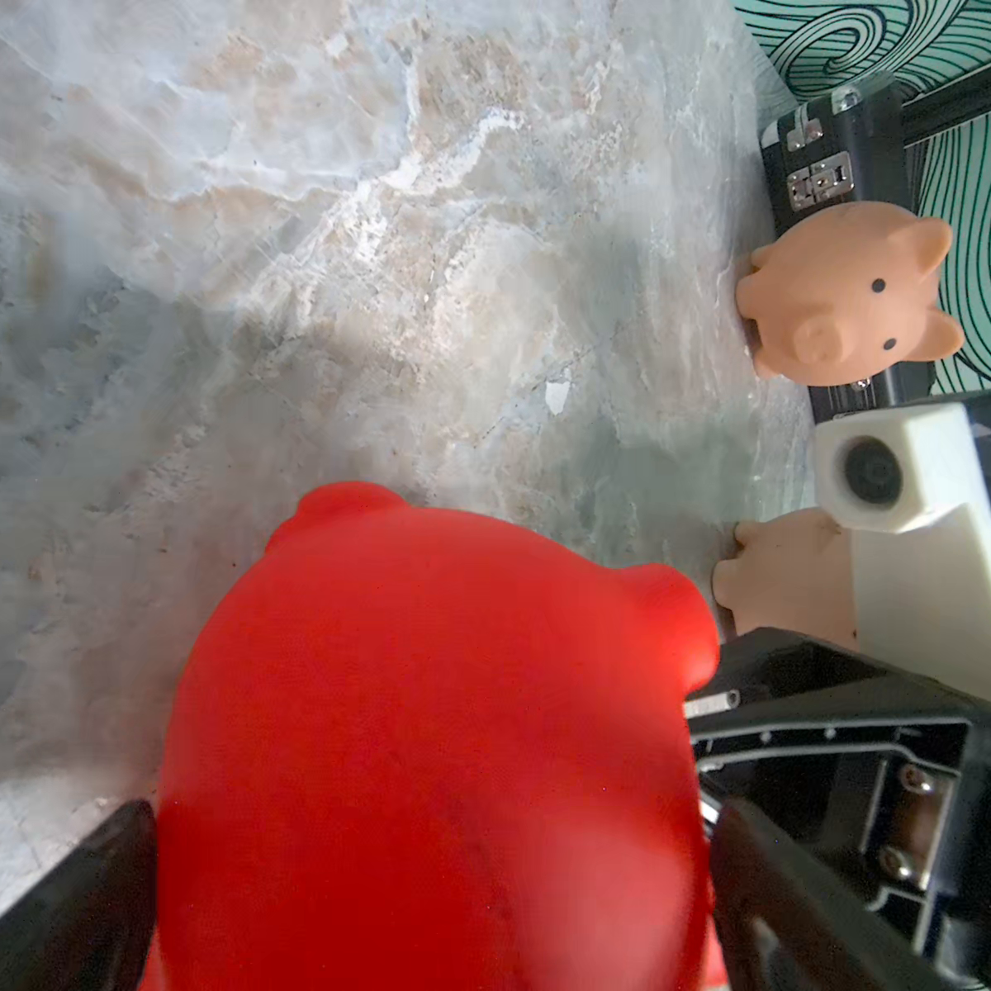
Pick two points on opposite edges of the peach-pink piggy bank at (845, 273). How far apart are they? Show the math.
Real size ~ 10.4 cm
Edges: (828, 208), (873, 374)
Size in the image = sqrt((873 - 828)**2 + (374 - 208)**2) = 172 px
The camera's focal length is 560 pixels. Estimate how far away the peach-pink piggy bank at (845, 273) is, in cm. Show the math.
Distance = focal length * real size / size in the image = 560 * 10.4 / 172 = 33.9 cm
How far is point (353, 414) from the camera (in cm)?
17.4
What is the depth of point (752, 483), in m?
0.40
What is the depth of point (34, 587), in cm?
11.8
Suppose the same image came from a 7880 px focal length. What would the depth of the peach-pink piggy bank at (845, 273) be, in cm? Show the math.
Distance = focal length * real size / size in the image = 7880 * 10.4 / 172 = 476.5 cm
